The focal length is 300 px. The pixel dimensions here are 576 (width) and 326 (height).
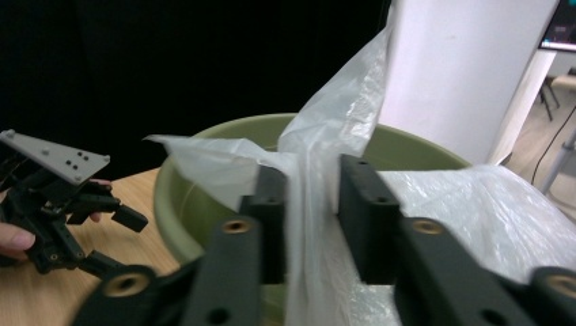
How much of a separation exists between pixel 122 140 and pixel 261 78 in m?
0.707

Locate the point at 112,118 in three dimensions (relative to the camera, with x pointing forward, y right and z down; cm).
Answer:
(112.6, -67.2, -16.8)

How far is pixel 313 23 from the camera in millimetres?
1518

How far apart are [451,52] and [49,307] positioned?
184.2cm

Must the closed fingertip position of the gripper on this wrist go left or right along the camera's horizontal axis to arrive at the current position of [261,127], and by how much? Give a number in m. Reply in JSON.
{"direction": "left", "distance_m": 0.033}

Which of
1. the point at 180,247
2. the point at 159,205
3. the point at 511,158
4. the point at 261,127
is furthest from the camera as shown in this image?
the point at 511,158

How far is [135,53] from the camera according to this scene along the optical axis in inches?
42.85

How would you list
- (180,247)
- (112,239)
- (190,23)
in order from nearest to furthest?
(180,247) < (112,239) < (190,23)

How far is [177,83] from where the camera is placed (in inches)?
48.83

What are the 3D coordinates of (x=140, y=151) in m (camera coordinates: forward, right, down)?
(1.247, -0.621, -0.047)

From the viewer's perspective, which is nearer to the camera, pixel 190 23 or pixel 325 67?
pixel 190 23

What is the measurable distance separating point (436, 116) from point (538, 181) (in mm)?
832

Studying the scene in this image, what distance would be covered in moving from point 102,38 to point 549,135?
344.0 centimetres

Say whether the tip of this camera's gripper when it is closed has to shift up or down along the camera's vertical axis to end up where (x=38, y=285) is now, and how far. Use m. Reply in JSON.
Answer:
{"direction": "down", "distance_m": 0.130}

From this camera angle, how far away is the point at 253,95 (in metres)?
1.514

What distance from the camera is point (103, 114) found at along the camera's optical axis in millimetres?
1104

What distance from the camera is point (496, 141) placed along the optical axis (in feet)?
5.230

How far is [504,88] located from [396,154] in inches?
62.76

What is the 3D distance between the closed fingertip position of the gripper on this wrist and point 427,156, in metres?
0.169

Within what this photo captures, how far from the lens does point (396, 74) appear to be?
5.911ft

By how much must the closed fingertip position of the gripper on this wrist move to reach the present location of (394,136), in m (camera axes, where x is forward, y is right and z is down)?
(0.153, 0.088, -0.030)

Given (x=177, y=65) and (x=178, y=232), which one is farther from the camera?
(x=177, y=65)

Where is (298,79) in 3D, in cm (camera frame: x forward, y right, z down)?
(161.7, 6.0, -45.5)

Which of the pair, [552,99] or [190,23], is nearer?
[190,23]

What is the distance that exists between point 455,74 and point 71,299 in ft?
5.960

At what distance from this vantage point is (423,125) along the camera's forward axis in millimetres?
1789

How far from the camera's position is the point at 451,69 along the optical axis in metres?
1.590
